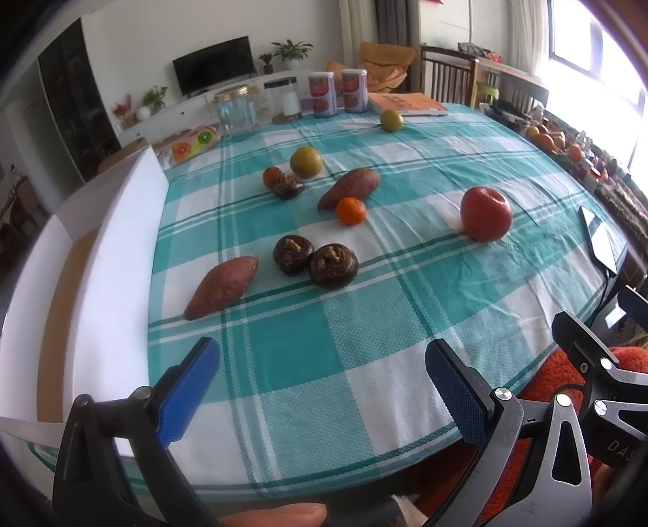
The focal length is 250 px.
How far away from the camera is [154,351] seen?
0.21 meters

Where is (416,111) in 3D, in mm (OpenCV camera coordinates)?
(248, -406, 523)

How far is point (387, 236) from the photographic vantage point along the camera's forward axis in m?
0.28

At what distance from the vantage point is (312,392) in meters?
0.18

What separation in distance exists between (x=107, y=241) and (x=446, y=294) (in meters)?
0.35

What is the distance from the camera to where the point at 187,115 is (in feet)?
6.83

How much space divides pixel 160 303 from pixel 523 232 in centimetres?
47.9

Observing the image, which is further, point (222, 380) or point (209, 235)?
point (209, 235)

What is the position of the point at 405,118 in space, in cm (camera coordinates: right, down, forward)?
(21.3, -37.7, 52.4)

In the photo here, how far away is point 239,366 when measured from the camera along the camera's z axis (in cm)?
20.1

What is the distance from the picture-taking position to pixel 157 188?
362 mm

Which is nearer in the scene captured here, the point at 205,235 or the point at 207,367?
the point at 207,367

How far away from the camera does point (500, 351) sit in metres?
0.18

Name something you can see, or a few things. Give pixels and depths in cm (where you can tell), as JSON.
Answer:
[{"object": "yellow-green pear", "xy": [305, 161], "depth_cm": 34.3}, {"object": "red apple", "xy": [484, 214], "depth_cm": 22.6}, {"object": "green fruit", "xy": [391, 121], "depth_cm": 44.4}, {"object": "open white box", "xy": [100, 251]}, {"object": "green checked tablecloth", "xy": [324, 344], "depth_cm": 20.7}, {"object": "book", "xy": [405, 102], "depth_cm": 54.8}]

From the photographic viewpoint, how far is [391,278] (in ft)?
0.79

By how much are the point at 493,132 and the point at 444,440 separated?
0.71 metres

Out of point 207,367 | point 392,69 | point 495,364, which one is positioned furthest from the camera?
point 392,69

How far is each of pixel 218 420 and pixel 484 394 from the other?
197 mm
